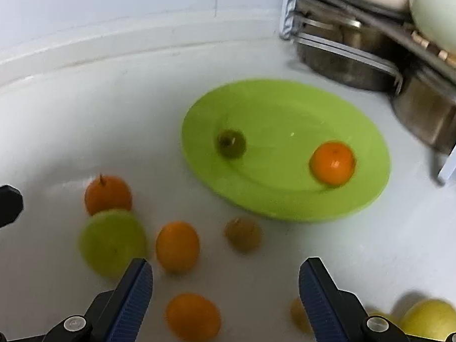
Teleop here, how wide is the smooth orange at pixel (334, 159) so I can set the jaws? -> roughly 4.0 centimeters
The green plate at pixel (284, 119) and the smooth orange at pixel (334, 159): distance? -> It comes to 11.1 centimeters.
What's the distance from my viewpoint to the smooth orange at pixel (334, 159)? -> It's roughly 26.0 centimeters from the lens.
